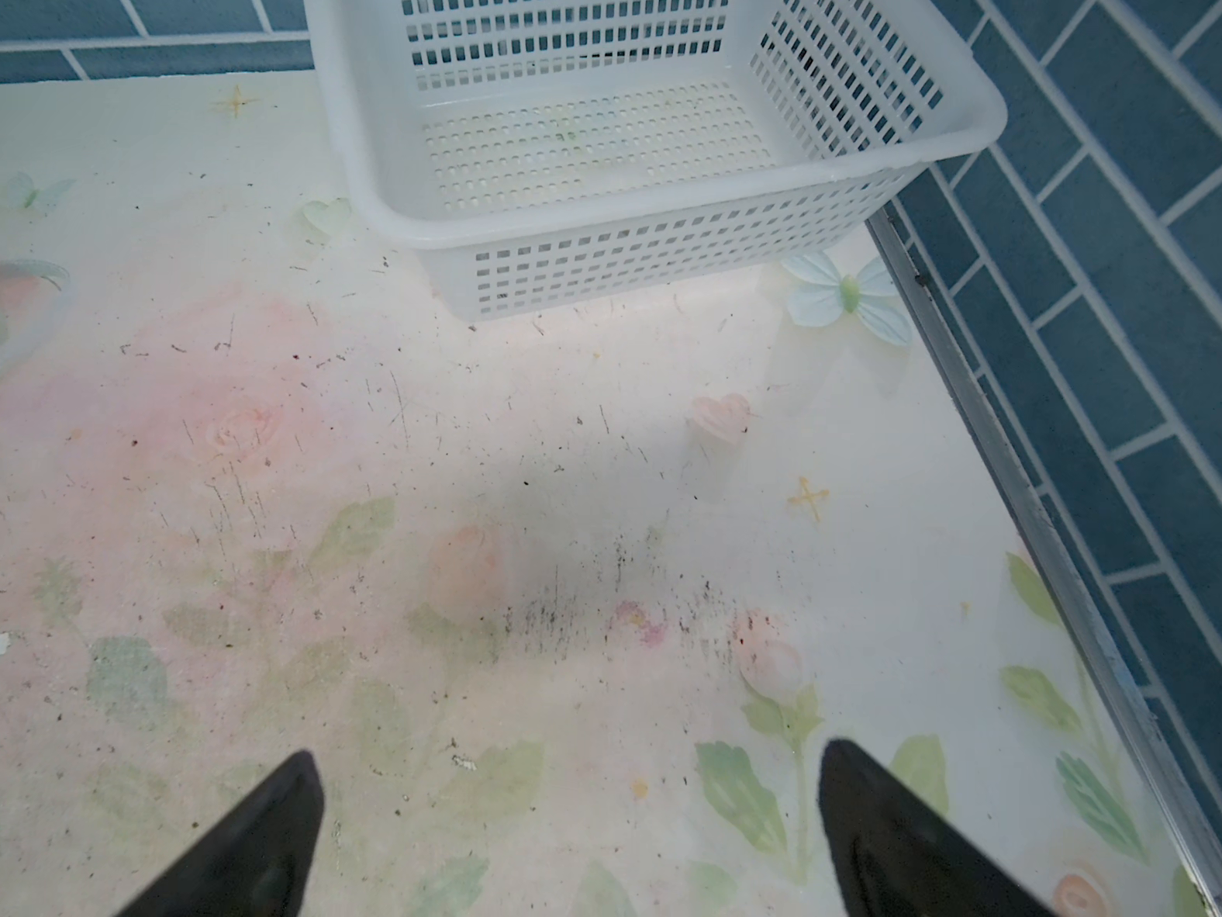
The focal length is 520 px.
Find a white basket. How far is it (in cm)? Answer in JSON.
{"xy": [586, 143], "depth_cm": 40.5}
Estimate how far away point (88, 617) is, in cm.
25.7
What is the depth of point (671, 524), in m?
0.295
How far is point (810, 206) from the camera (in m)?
0.302
